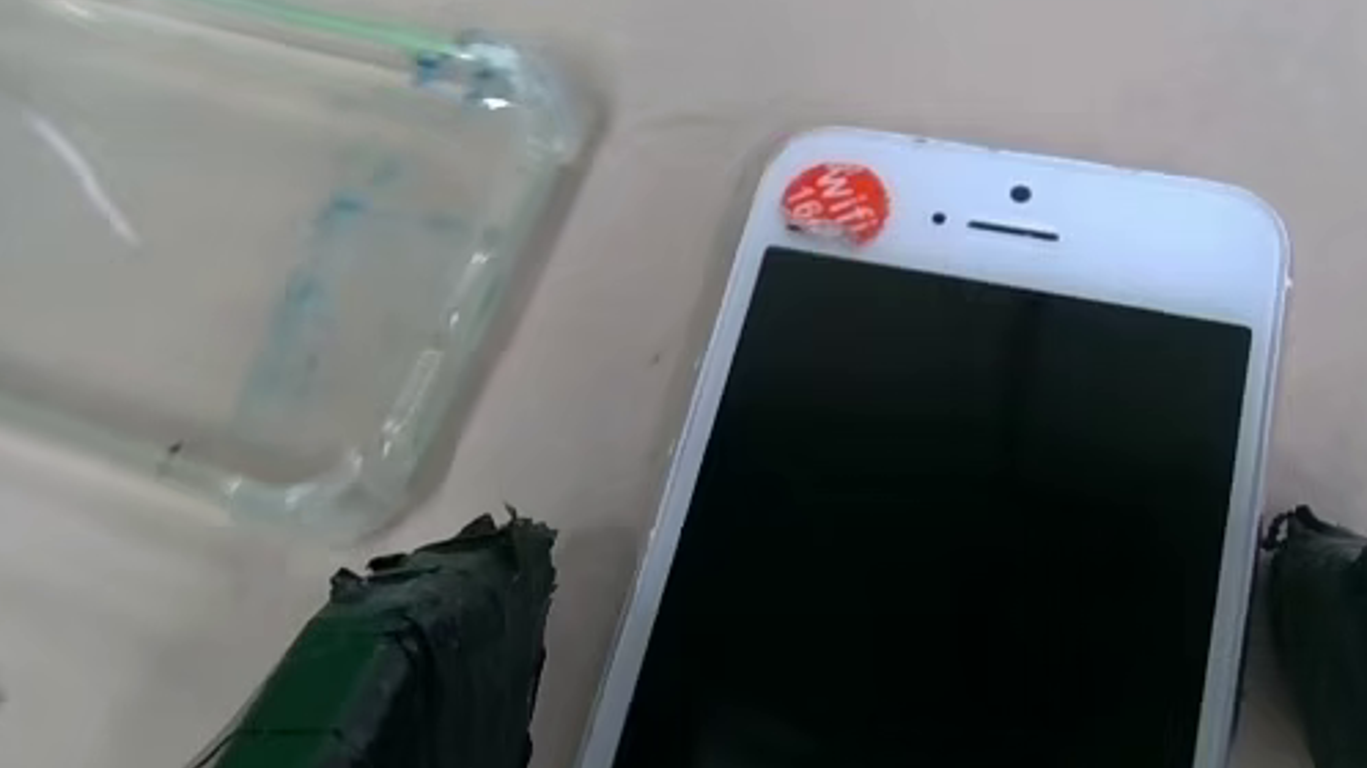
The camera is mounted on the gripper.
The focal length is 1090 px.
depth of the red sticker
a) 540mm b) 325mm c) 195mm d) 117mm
d
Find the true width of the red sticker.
11mm.
